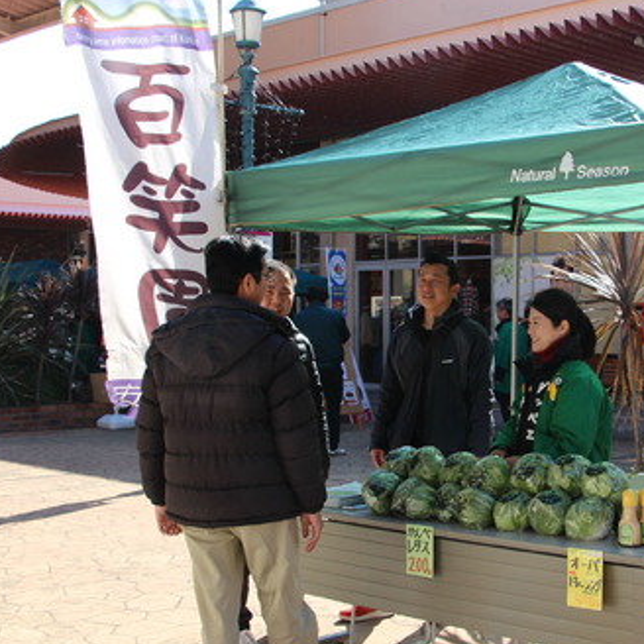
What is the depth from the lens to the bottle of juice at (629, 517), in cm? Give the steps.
Opposite edges: (628, 488), (629, 547)
Actual size parallel to the image plane: about 20.7 cm
Size in the image = sqrt((629 - 628)^2 + (547 - 488)^2) = 59 px
Focal length: about 1120 px
Distance = focal length * actual size / size in the image = 1120 * 20.7 / 59 = 392.9 cm
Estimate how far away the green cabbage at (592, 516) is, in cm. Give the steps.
Opposite edges: (564, 519), (615, 519)
Actual size parallel to the image plane: about 18.4 cm
Size in the image = 615 - 564 = 51 px
Distance = focal length * actual size / size in the image = 1120 * 18.4 / 51 = 404.1 cm
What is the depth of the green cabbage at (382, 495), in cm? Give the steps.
Opposite edges: (387, 470), (373, 513)
Actual size parallel to the image plane: about 19.0 cm
Size in the image = sqrt((387 - 373)^2 + (513 - 470)^2) = 45 px
Distance = focal length * actual size / size in the image = 1120 * 19.0 / 45 = 472.9 cm
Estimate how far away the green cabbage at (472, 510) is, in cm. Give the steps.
Opposite edges: (475, 488), (475, 528)
Actual size parallel to the image plane: about 15.8 cm
Size in the image = 528 - 488 = 40 px
Distance = focal length * actual size / size in the image = 1120 * 15.8 / 40 = 442.4 cm
